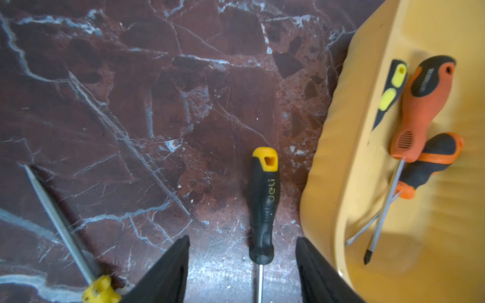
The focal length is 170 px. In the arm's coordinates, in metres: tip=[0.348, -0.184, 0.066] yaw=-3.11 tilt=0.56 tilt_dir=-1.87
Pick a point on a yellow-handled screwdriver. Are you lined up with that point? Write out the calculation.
Yellow-handled screwdriver: at (101, 289)
Where the gripper would land: (229, 216)
Gap right in the image ≈ -0.091 m
Gap up in the image ≈ -0.039 m
Image right, in the arm's axes = (cos(yaw), sin(yaw)) = (cos(-3.11), sin(-3.11)) = (-1.000, -0.032)
Image up, in the arm's axes = (-sin(yaw), cos(yaw)) = (0.032, -1.000)
Move = gap right * image right + gap up * image up = -0.091 * (-1.000, -0.032) + (-0.039) * (0.032, -1.000) = (0.090, 0.042) m
Target = tip + move = (0.348, -0.184) + (0.090, 0.042) = (0.438, -0.142) m
Length of the move = sqrt(0.090^2 + 0.042^2) = 0.099 m
Lined up (within 0.02 m)? 0.099 >= 0.02, so no
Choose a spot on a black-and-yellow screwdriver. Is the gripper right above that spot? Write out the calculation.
Black-and-yellow screwdriver: at (263, 202)
Where the gripper would land: (229, 216)
Gap right in the image ≈ 0.023 m
Gap up in the image ≈ 0.015 m
Image right, in the arm's axes = (cos(yaw), sin(yaw)) = (cos(-3.11), sin(-3.11)) = (-1.000, -0.032)
Image up, in the arm's axes = (-sin(yaw), cos(yaw)) = (0.032, -1.000)
Move = gap right * image right + gap up * image up = 0.023 * (-1.000, -0.032) + 0.015 * (0.032, -1.000) = (-0.023, -0.016) m
Target = tip + move = (0.348, -0.184) + (-0.023, -0.016) = (0.325, -0.200) m
Length of the move = sqrt((-0.023)^2 + (-0.016)^2) = 0.028 m
Lined up (within 0.02 m)? 0.028 >= 0.02, so no
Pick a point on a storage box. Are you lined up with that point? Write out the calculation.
Storage box: at (341, 157)
Where the gripper would land: (229, 216)
Gap right in the image ≈ 0.067 m
Gap up in the image ≈ 0.046 m
Image right, in the arm's axes = (cos(yaw), sin(yaw)) = (cos(-3.11), sin(-3.11)) = (-1.000, -0.032)
Image up, in the arm's axes = (-sin(yaw), cos(yaw)) = (0.032, -1.000)
Move = gap right * image right + gap up * image up = 0.067 * (-1.000, -0.032) + 0.046 * (0.032, -1.000) = (-0.066, -0.048) m
Target = tip + move = (0.348, -0.184) + (-0.066, -0.048) = (0.282, -0.232) m
Length of the move = sqrt((-0.066)^2 + (-0.048)^2) = 0.082 m
Lined up (within 0.02 m)? 0.082 >= 0.02, so no
